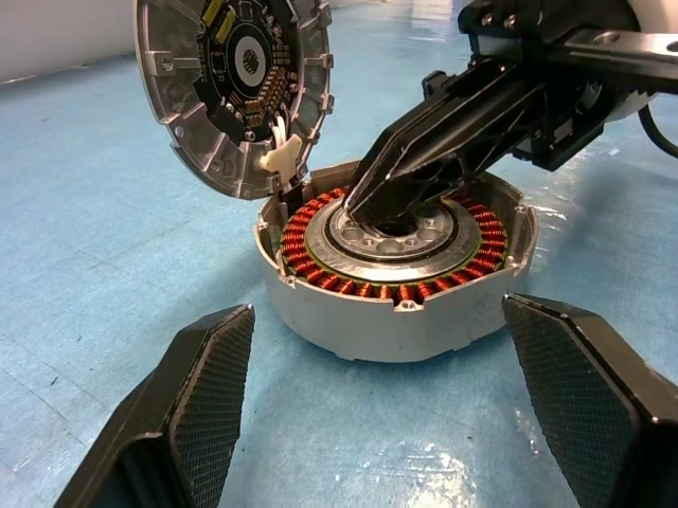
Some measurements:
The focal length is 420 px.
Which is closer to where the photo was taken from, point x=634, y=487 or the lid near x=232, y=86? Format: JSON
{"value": "point x=634, y=487"}
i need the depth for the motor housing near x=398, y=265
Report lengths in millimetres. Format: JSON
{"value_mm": 124}
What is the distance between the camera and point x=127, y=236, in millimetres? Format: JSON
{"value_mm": 187}
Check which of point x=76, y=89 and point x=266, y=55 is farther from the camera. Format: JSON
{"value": "point x=76, y=89"}
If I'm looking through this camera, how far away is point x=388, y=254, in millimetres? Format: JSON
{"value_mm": 126}
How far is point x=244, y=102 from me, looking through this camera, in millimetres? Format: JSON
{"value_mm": 134}
